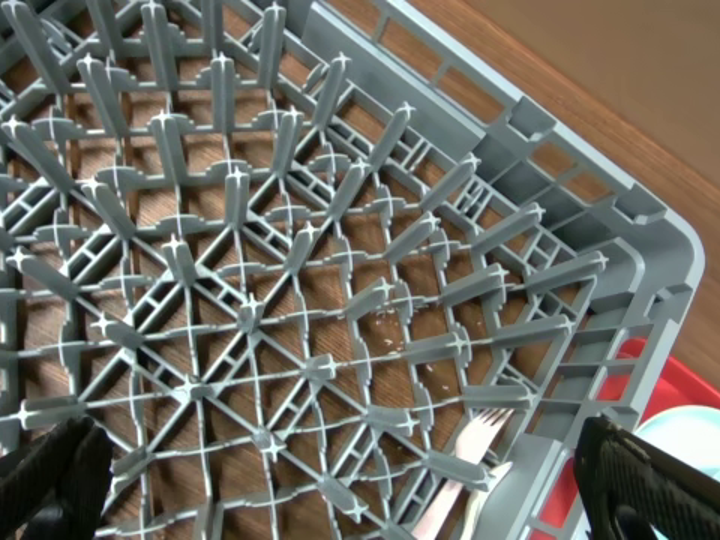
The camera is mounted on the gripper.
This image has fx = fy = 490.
- Depth estimate for the white plastic fork located at 477,441, please. [cm]
- 33.0 cm
- Report the depth value at pixel 231,321. [cm]
- 33.1 cm
- Compared with pixel 387,189, is pixel 351,177 closer to the camera? Return a boolean.
- True
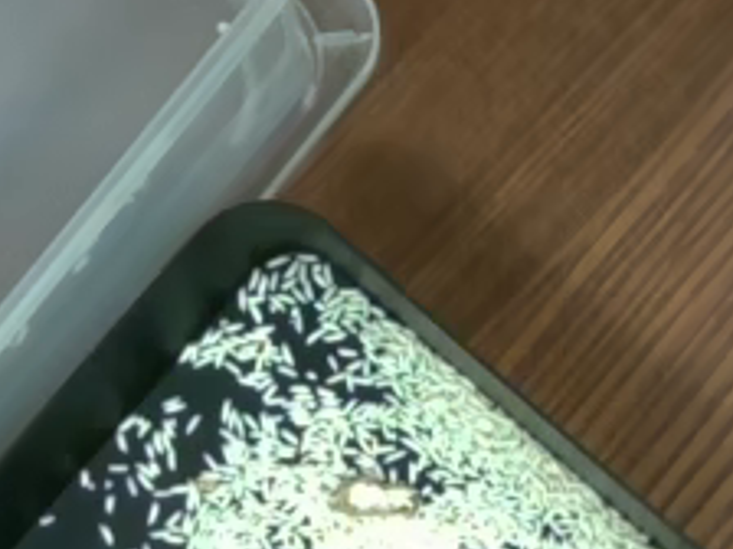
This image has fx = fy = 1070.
- Depth estimate for pixel 119,40, please. [cm]
- 33.7 cm
- Report the depth value at the rice located at 361,524. [cm]
- 31.9 cm
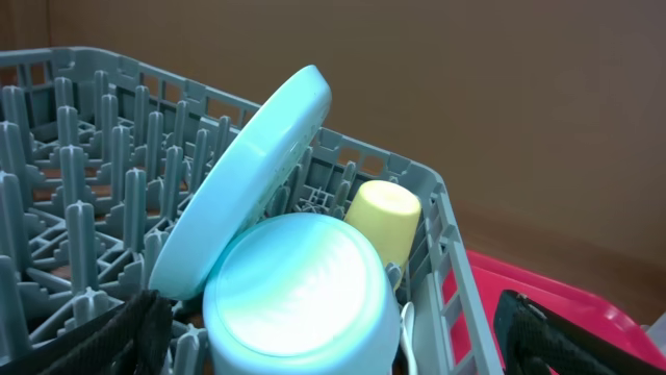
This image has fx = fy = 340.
- Depth estimate for the blue bowl located at 302,302, please. [cm]
- 16.9 cm
- Report the depth value at pixel 514,113. [cm]
- 55.2 cm
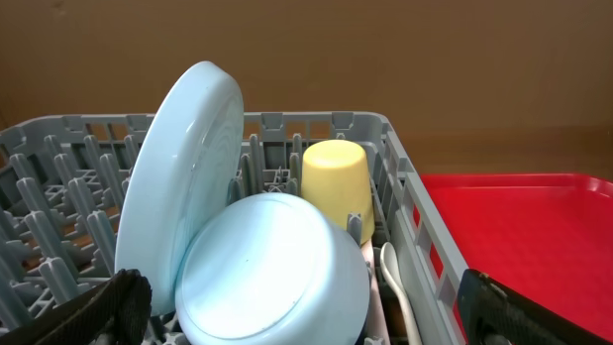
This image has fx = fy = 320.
- Depth estimate for the white spoon located at 392,276, please. [cm]
- 27.5 cm
- Report the depth value at pixel 510,61. [cm]
- 56.2 cm
